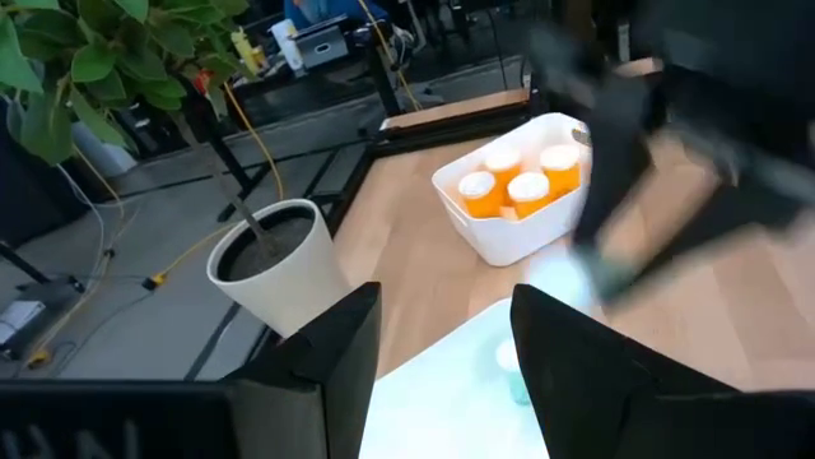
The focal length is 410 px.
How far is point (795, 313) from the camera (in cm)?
33.5
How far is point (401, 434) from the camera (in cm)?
36.4
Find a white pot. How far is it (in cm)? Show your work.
Pixel: (287, 293)
Edges: (235, 301), (328, 233)
Span in the image = sqrt((328 - 235)^2 + (301 - 233)^2) = 115 px
Real span ≈ 11.6 cm
Depth = focal length * real span / span in the image = 410 * 11.6 / 115 = 41.4 cm
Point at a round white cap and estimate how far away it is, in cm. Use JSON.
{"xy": [476, 184], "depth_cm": 50.8}
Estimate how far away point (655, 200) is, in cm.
48.2
